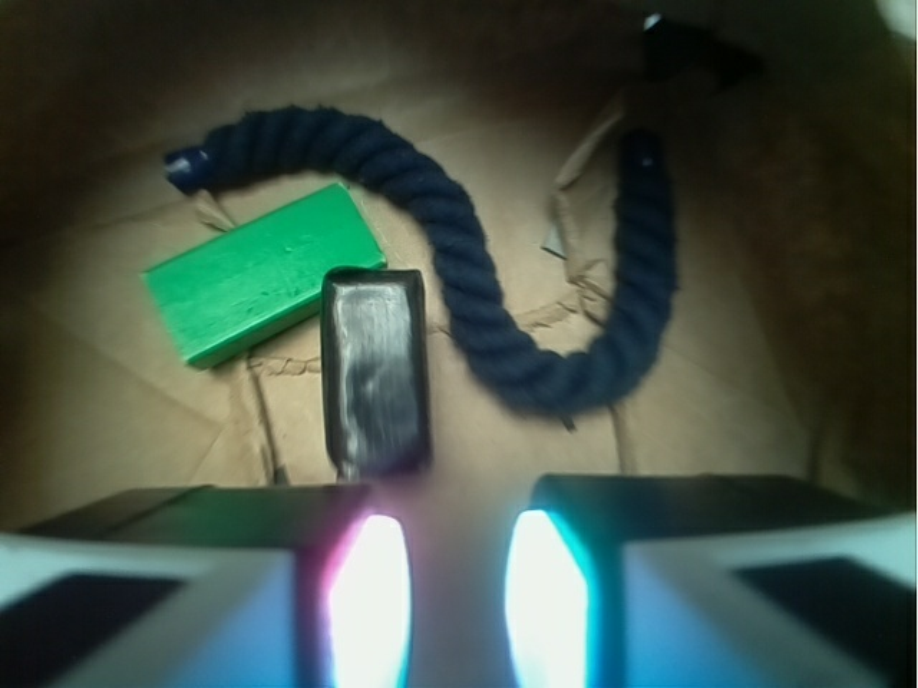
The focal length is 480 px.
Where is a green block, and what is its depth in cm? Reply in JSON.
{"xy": [250, 283], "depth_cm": 13.0}
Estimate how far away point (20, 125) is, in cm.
12.1
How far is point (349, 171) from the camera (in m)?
0.149
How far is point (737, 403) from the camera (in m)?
0.142
